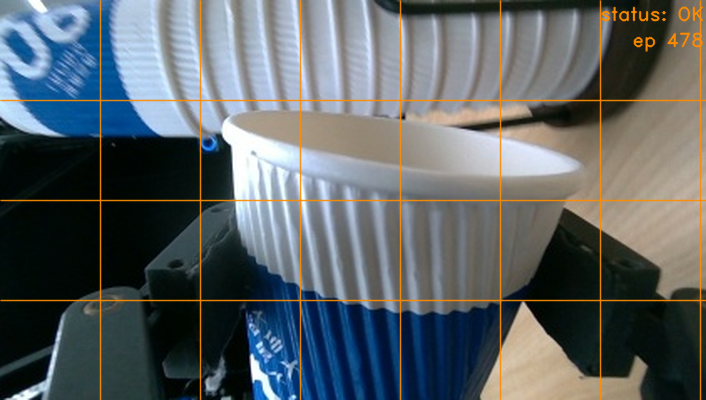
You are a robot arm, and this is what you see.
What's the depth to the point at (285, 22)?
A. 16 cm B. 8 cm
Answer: A
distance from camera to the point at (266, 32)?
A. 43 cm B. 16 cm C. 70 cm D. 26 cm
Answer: B
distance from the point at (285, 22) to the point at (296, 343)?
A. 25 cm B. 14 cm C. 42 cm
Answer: B
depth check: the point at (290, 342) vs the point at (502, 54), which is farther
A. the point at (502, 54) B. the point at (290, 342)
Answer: A
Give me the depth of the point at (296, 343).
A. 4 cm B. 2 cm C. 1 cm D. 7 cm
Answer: D
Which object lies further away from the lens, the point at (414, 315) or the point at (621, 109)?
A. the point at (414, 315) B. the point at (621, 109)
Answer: B
